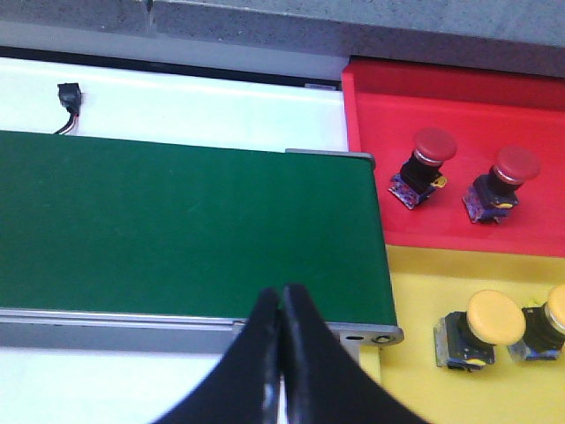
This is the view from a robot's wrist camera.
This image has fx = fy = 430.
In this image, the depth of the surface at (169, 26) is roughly 18.2 in.
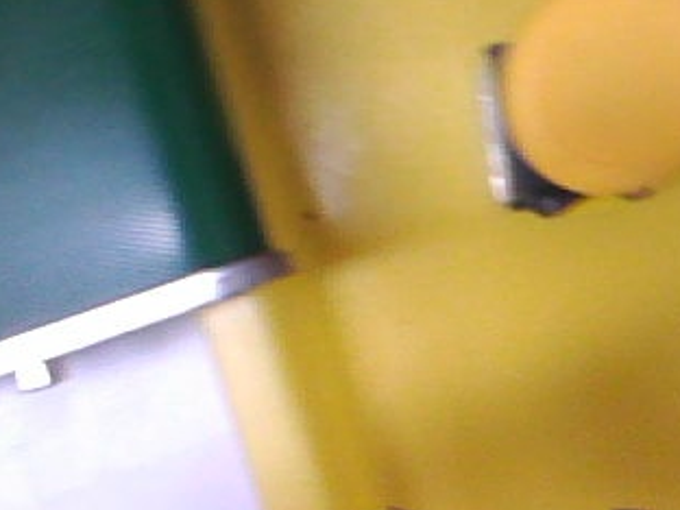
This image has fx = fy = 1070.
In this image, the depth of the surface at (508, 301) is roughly 9.9 in.
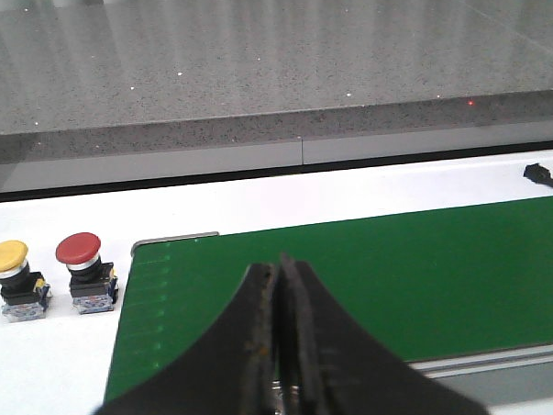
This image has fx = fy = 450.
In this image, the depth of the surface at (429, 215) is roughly 16.6 in.
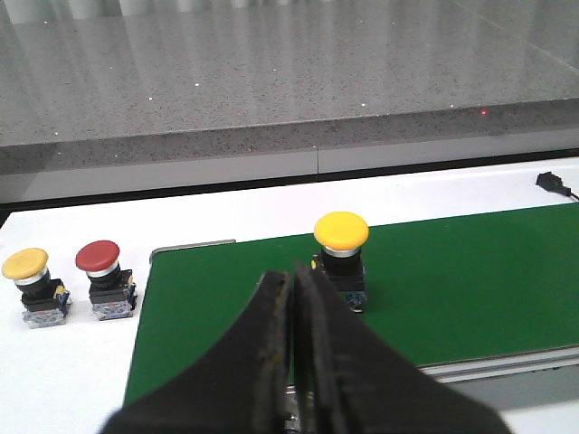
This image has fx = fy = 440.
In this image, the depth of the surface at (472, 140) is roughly 23.8 in.
